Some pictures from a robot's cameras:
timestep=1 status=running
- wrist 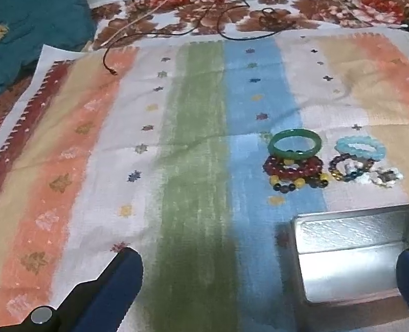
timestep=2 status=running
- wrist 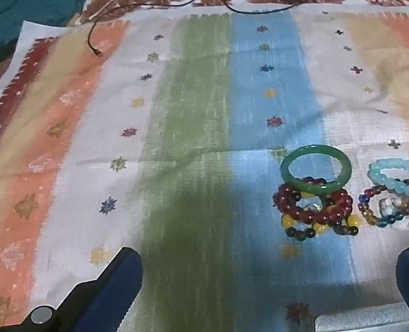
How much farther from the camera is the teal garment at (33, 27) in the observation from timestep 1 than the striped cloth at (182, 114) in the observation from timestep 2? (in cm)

35.8 centimetres

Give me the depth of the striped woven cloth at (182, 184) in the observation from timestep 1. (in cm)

roughly 41.0 centimetres

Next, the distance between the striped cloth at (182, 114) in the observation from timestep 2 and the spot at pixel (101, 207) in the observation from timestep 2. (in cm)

roughly 16.4 centimetres

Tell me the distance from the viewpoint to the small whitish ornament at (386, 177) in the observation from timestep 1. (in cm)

roughly 36.0 centimetres

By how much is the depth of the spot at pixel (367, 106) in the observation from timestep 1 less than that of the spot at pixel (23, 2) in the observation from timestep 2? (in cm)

17.4 centimetres

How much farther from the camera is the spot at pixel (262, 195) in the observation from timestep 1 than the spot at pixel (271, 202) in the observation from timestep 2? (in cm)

7.0 centimetres

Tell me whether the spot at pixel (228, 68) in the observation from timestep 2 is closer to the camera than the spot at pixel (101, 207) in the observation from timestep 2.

no

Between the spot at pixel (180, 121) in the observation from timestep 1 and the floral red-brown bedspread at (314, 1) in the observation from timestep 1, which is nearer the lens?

the spot at pixel (180, 121) in the observation from timestep 1

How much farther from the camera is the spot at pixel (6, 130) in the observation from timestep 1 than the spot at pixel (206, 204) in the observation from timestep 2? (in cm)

28.8 centimetres

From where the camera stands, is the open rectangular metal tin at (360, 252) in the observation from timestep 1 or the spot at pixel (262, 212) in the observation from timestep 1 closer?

the open rectangular metal tin at (360, 252) in the observation from timestep 1

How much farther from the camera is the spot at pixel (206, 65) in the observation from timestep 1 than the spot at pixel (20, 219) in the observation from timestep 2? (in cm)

30.2 centimetres

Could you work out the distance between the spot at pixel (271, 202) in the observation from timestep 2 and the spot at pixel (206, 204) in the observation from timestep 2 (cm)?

roughly 6.7 centimetres

